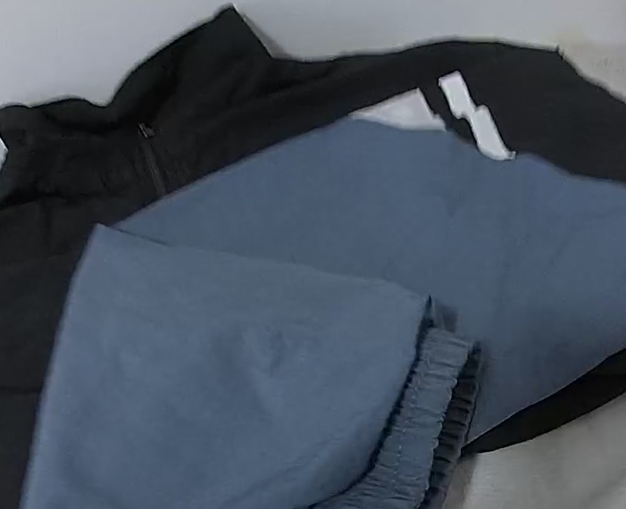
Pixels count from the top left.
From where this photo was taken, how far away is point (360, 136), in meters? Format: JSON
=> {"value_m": 0.295}
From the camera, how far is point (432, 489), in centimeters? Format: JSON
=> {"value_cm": 12.9}
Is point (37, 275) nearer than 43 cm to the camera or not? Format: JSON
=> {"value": true}
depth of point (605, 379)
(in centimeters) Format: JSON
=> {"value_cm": 16.2}
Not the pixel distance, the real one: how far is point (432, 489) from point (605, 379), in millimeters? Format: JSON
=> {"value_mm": 78}
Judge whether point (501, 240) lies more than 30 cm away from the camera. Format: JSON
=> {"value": false}
